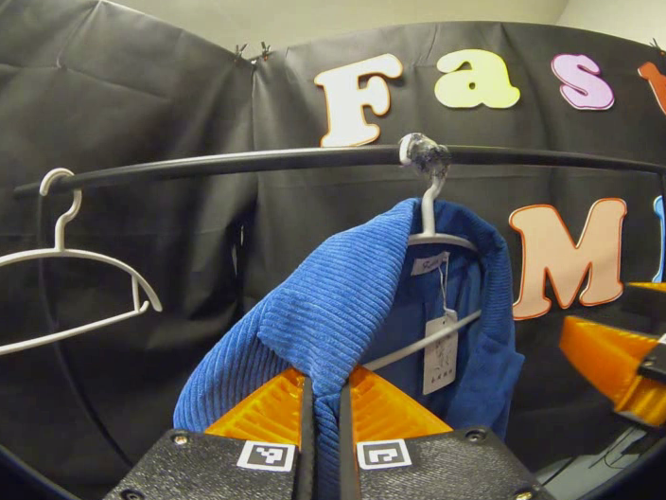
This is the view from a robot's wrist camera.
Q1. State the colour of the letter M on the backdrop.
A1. The letter M is a peachy orange colour.

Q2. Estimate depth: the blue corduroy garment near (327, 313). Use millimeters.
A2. 134 millimetres

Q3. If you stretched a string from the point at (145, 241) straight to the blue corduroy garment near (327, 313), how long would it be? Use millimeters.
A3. 651 millimetres

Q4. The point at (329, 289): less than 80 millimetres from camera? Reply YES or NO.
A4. NO

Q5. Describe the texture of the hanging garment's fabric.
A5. Ribbed, with raised parallel ridges

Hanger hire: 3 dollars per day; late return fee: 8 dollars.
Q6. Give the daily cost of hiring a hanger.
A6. Hiring a hanger costs 3 dollars per day.

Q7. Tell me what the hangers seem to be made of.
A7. The hangers seem to be made of plastic.

